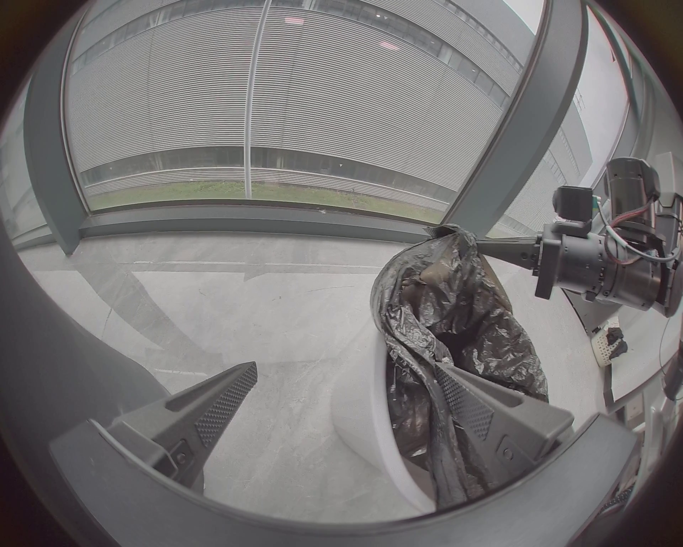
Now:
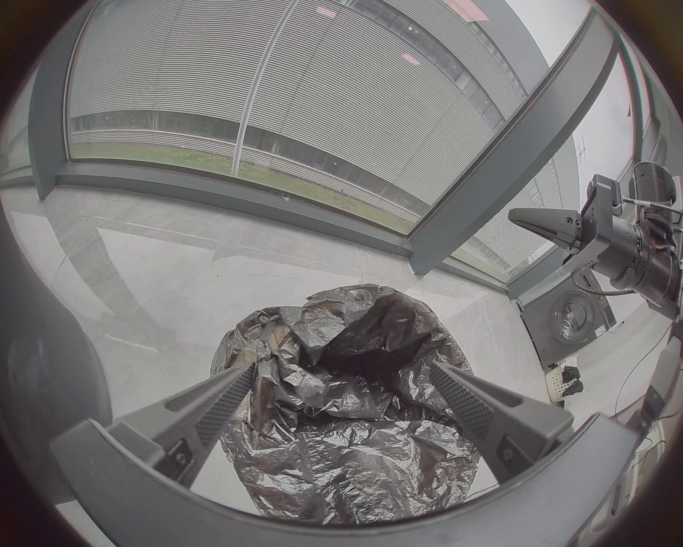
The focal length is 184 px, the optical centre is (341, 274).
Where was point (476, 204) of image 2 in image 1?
[501, 182]
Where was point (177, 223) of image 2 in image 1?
[225, 254]
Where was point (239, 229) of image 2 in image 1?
[287, 249]
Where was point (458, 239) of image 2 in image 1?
[491, 220]
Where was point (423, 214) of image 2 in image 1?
[452, 200]
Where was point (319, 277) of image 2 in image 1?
[372, 280]
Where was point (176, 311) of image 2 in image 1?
[249, 338]
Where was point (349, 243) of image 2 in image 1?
[389, 243]
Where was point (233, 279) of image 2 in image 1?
[295, 298]
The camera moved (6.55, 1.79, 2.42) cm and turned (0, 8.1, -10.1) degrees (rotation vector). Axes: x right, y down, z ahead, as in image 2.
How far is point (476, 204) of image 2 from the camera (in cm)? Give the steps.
Match in image 1: (501, 182)
Lens distortion: too large to triangulate
Depth: about 49.7 cm
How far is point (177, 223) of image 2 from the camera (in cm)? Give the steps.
Match in image 1: (225, 254)
Lens distortion: too large to triangulate
Depth: about 34.9 cm
